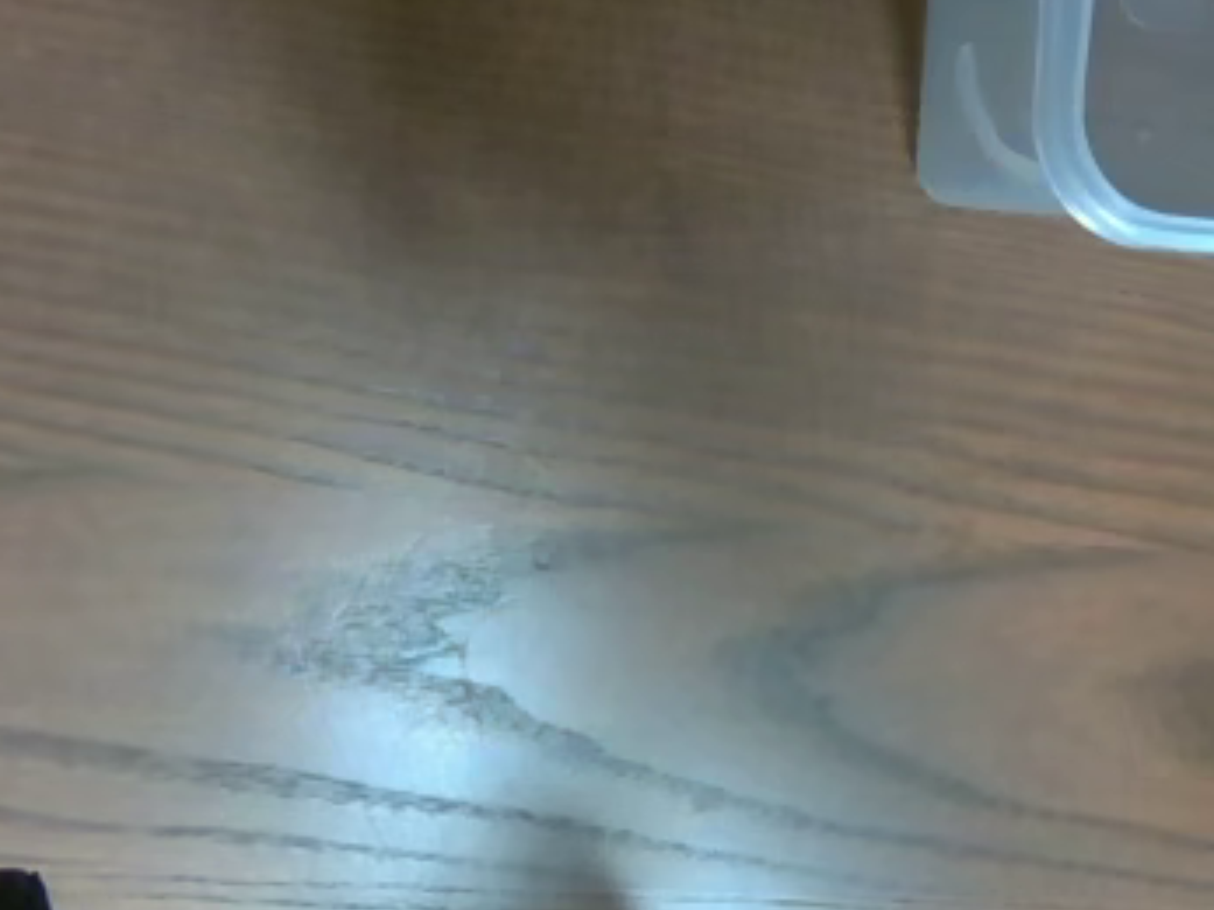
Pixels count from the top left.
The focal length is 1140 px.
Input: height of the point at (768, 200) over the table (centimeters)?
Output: 0.0 centimetres
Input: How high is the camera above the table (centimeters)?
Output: 26.1 centimetres
